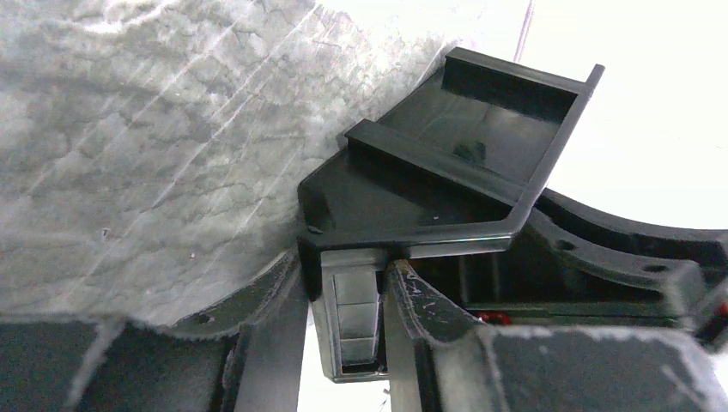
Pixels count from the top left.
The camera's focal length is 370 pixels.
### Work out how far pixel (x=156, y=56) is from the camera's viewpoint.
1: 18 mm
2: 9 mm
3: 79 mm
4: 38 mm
3: 79 mm

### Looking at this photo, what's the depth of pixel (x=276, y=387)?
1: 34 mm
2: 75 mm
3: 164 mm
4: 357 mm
2: 75 mm

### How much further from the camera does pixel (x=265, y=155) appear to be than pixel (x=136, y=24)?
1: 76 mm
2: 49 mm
2: 49 mm

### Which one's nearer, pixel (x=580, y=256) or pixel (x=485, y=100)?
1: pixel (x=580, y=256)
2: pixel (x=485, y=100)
1: pixel (x=580, y=256)

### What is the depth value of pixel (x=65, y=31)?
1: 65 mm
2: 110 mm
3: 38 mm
1: 65 mm

